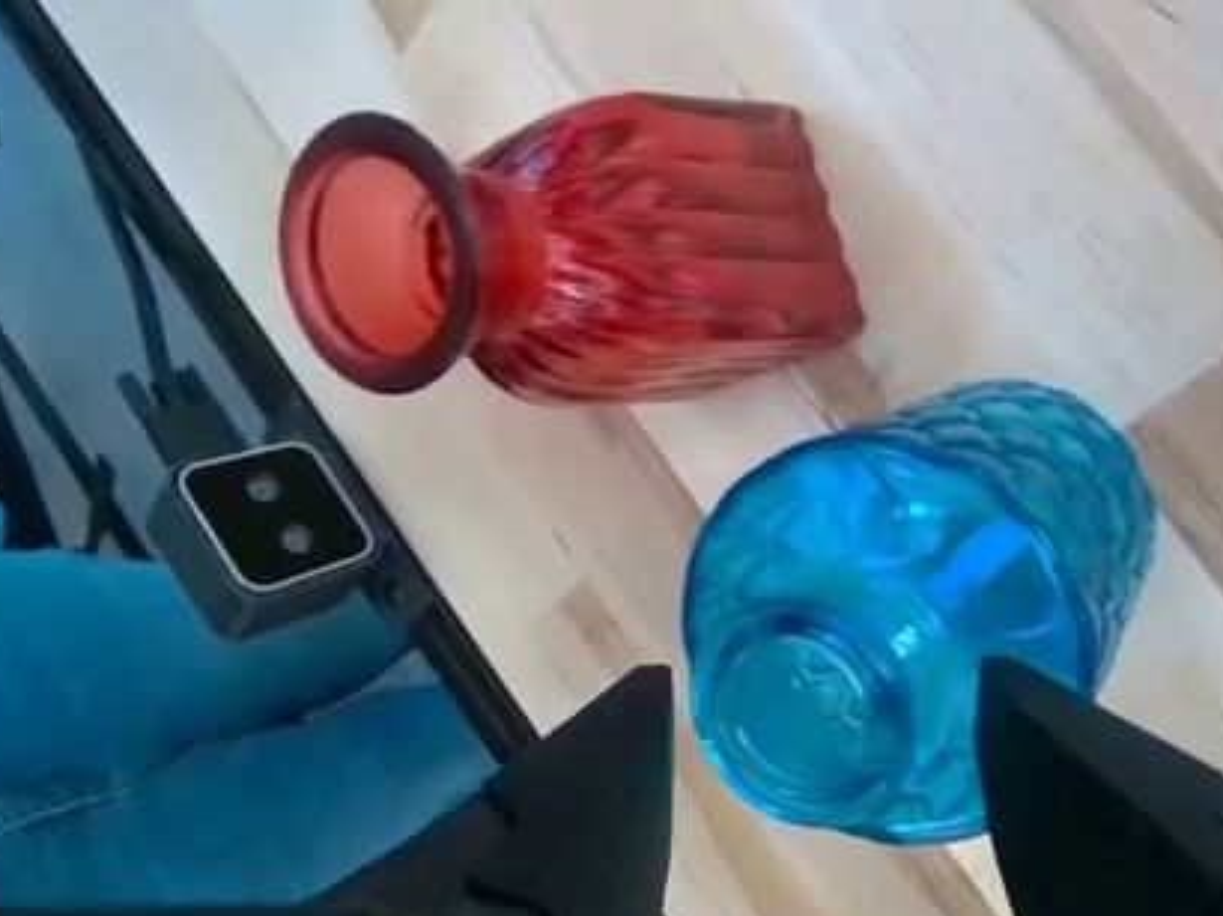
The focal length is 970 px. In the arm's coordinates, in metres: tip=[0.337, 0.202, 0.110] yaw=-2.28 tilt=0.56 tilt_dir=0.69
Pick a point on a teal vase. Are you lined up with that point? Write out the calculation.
Teal vase: at (914, 607)
Where the gripper would land: (868, 674)
Error right in the image: about 0.001 m
Error up in the image: about 0.006 m
Image right, in the arm's axes = (cos(yaw), sin(yaw)) = (cos(-2.28), sin(-2.28)) = (-0.651, -0.759)
Image up, in the arm's axes = (-sin(yaw), cos(yaw)) = (0.759, -0.651)
Move = error right * image right + error up * image up = 0.001 * (-0.651, -0.759) + 0.006 * (0.759, -0.651) = (0.004, -0.005) m
Target = tip + move = (0.337, 0.202) + (0.004, -0.005) = (0.341, 0.197) m
Length of the move = sqrt(0.004^2 + (-0.005)^2) = 0.006 m
Lined up (within 0.02 m)? 0.006 < 0.02, so yes
